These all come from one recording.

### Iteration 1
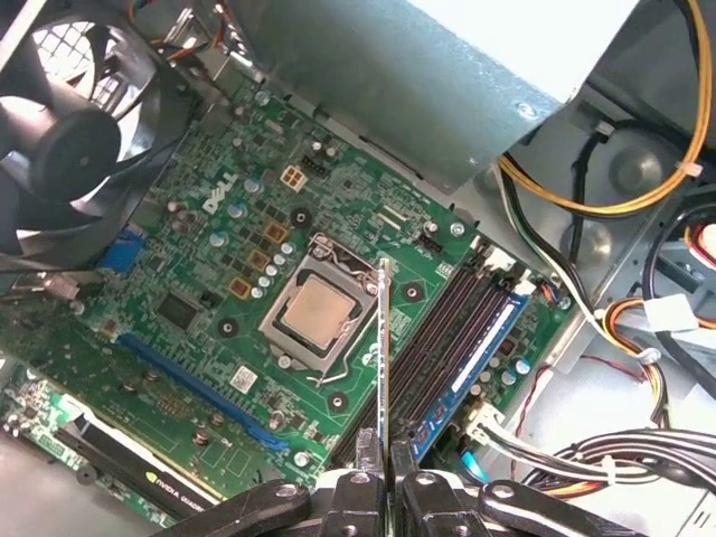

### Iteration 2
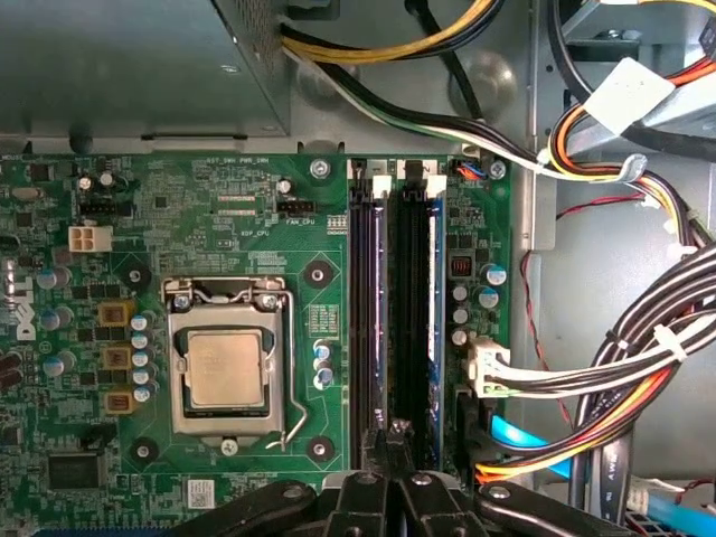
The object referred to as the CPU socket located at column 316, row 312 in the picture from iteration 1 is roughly 6.7 centimetres long.
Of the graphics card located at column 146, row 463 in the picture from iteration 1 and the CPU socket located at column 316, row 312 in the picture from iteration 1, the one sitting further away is the CPU socket.
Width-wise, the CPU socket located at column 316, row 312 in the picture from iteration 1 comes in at 4.7 centimetres.
